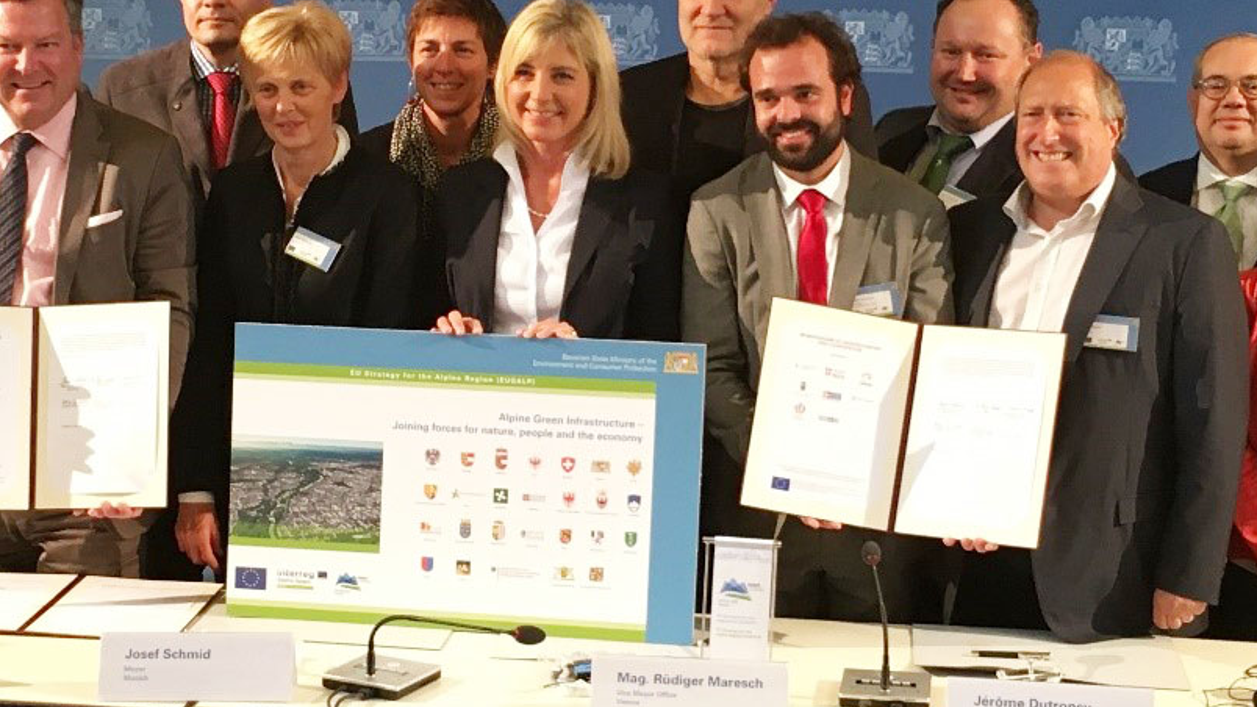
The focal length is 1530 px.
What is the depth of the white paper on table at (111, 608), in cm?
306.1
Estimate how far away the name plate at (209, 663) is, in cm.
261.5
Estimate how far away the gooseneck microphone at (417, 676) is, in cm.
268.9
